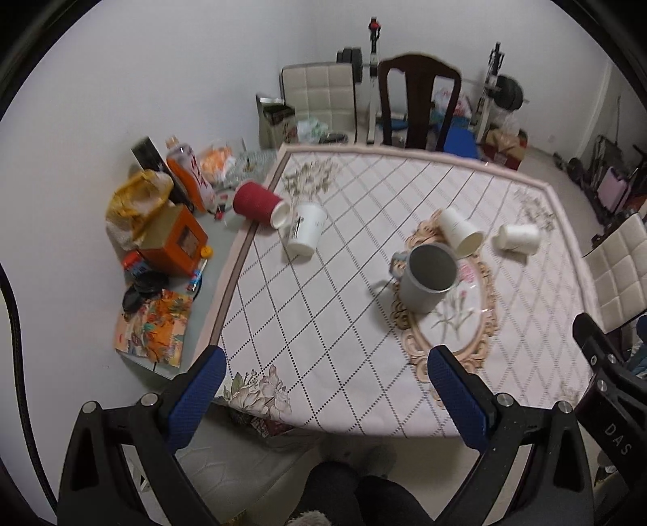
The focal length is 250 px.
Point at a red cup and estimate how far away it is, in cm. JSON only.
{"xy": [254, 201], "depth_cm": 48.5}
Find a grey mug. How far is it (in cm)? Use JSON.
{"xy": [430, 272], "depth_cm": 36.9}
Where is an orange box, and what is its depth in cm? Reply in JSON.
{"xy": [174, 240], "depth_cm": 42.4}
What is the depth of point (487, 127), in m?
1.550
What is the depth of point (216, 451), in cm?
46.7
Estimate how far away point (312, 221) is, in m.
0.455
